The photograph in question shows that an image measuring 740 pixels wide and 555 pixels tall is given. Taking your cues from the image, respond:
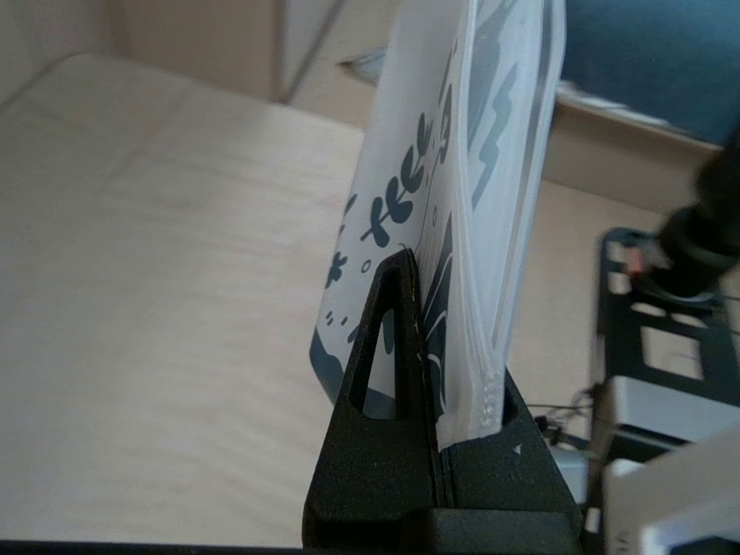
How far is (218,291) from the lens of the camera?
0.31 m

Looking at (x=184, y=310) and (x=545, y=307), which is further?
(x=545, y=307)

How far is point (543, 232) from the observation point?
60.59 inches

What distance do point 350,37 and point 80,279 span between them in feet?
6.10

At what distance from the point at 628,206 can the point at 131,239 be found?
1692mm

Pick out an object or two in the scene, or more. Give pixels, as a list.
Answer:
- bag [471, 154]

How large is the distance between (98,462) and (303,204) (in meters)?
0.21

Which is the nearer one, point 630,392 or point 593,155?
point 630,392

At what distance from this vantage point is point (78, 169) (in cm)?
34.3

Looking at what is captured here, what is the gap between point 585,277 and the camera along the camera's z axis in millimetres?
1474

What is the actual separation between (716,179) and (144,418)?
49.4 cm

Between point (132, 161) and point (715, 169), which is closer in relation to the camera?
point (132, 161)

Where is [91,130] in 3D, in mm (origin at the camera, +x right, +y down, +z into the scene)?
(-202, -106, 366)

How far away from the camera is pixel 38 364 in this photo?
263 mm

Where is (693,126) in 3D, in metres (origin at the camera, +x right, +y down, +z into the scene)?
(0.829, -0.386, 1.285)

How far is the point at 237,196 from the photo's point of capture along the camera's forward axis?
357mm

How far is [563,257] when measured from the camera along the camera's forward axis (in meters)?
1.51

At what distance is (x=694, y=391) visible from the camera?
498mm
